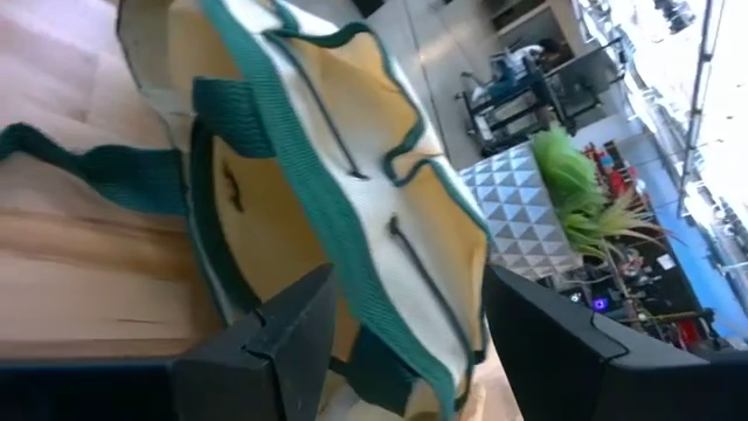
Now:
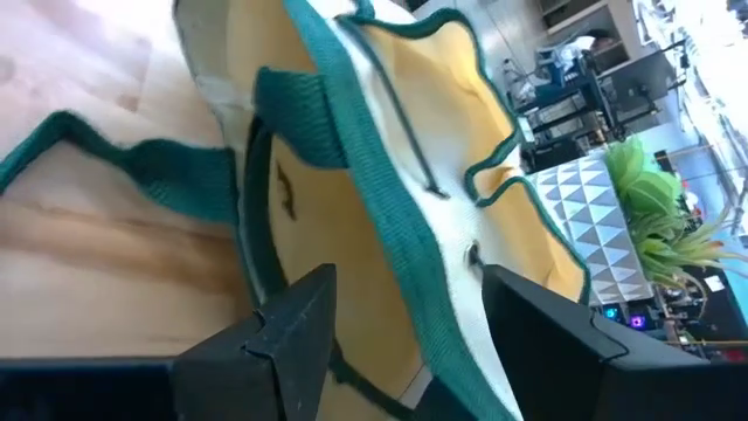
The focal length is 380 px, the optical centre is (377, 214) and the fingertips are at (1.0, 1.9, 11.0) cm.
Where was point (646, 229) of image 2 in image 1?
[570, 206]
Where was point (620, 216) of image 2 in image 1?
[545, 196]
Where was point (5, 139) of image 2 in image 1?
out of view
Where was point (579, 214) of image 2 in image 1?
[511, 197]
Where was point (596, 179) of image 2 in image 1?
[524, 165]
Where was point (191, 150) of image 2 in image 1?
[140, 153]
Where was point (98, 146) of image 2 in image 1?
[53, 154]
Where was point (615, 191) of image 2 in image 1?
[540, 174]
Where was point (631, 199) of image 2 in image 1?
[555, 180]
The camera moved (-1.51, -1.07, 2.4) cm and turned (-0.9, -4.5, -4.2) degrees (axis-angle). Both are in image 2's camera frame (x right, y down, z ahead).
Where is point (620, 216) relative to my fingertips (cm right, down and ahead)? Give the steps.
Same point in image 1: (545, 196)
Lens distortion: small
With the camera's turn undone = (545, 196) rotated by (0.9, 4.5, 4.2) degrees = (583, 203)
Shift in x = 583 - 620 = -37 px
Pixels from centre = 583 - 377 = 206 px
Depth = (focal length × move right - pixels from centre × move ahead) / shift = (380 × (-1.51) - 206 × 2.4) / (-37) = (-573.8 - 494.4) / (-37) = -1068.2 / (-37) = 28.9 cm
Right of the camera ≈ 18.7 cm
Down from the camera ≈ 0.2 cm
Offset = (right, down, depth) - fingertips = (18.7, 0.2, 28.9) - (1.0, 1.9, 11.0) = (17.7, -1.7, 17.9) cm
Would the fingertips close on that exact spot? no
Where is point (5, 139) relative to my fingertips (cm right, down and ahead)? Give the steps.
Same point in image 1: out of view, so can't triangulate
Depth by eye ≈ 11.0 cm
Right of the camera = (x - centre x) × depth / focal length = (5 - 377) × 11.0 / 380 = -10.8 cm
Down from the camera = (y - centre y) × depth / focal length = (139 - 214) × 11.0 / 380 = -2.2 cm
Offset = (right, down, depth) - fingertips = (-10.8, -2.2, 11.0) - (1.0, 1.9, 11.0) = (-11.8, -4.1, 0.0) cm
Would the fingertips close on that exact spot? no
